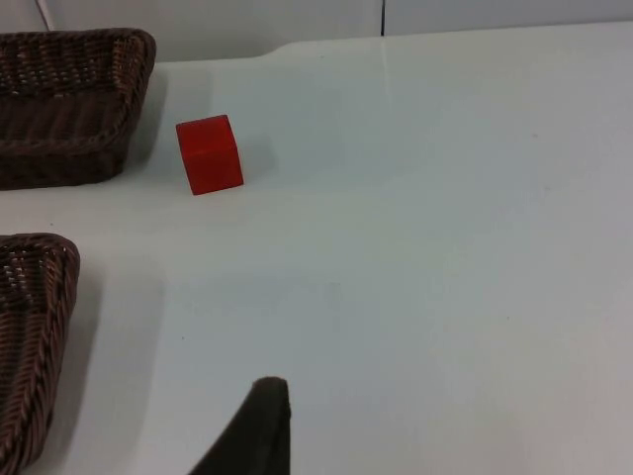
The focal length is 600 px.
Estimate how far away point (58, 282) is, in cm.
42.2
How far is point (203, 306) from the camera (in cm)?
48.3
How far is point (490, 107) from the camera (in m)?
0.632
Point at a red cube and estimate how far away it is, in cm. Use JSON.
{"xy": [209, 154], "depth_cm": 53.6}
